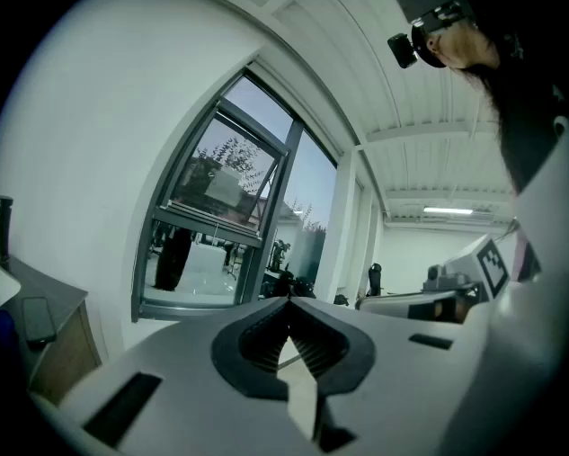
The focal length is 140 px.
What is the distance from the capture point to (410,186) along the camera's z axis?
208.8cm

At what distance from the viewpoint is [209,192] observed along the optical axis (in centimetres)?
80.6

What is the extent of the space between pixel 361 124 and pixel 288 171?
1.323 metres

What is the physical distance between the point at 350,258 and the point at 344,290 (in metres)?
0.577

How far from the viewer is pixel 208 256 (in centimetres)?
89.9

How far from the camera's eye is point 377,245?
2.763 m

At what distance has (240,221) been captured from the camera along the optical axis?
3.154ft

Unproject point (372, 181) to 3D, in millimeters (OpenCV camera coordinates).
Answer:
(1638, -878, 2194)

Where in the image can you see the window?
[214,242]

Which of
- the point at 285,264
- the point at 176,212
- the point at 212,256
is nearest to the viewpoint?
the point at 176,212

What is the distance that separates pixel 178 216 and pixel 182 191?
16.1 centimetres

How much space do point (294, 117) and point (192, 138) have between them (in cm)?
118.8

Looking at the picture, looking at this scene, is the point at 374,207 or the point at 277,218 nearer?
the point at 277,218

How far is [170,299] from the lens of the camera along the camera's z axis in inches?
27.61

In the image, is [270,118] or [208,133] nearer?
[208,133]

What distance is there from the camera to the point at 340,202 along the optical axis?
155.4 centimetres

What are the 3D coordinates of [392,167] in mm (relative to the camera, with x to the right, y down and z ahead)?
(1837, -1038, 1841)

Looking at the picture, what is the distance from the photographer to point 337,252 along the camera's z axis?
1431 millimetres
